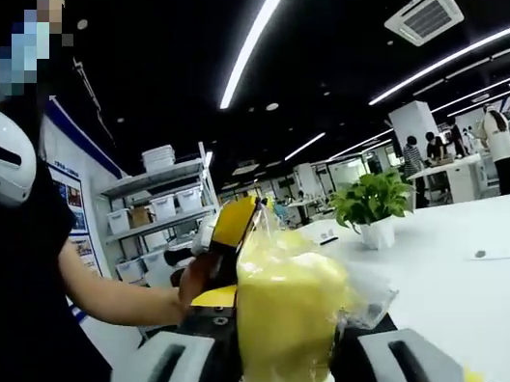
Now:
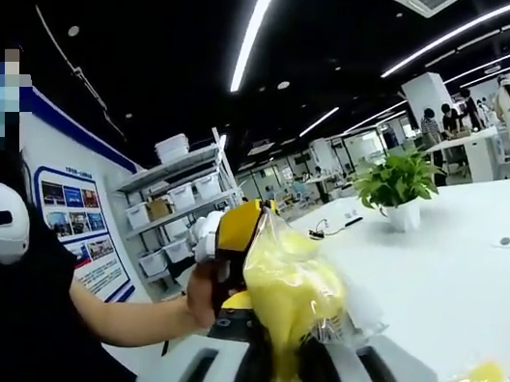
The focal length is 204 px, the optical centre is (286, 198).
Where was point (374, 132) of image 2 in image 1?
[359, 160]
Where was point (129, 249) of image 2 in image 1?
[108, 253]
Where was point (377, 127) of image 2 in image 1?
[362, 155]
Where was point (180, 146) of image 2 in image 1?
[166, 157]
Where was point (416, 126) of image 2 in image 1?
[400, 154]
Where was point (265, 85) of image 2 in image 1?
[254, 105]
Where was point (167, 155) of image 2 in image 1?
[153, 165]
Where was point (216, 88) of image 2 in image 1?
[207, 103]
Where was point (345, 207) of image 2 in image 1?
[322, 228]
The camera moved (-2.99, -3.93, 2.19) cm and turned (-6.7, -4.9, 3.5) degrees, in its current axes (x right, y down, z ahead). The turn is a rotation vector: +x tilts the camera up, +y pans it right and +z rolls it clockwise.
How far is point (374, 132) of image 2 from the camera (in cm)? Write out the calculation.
In image 1: (359, 160)
Lens distortion: too large to triangulate
Depth by eye ~ 524.7 cm
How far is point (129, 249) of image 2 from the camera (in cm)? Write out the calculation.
In image 1: (108, 253)
Lens distortion: too large to triangulate
Depth by eye ~ 177.4 cm
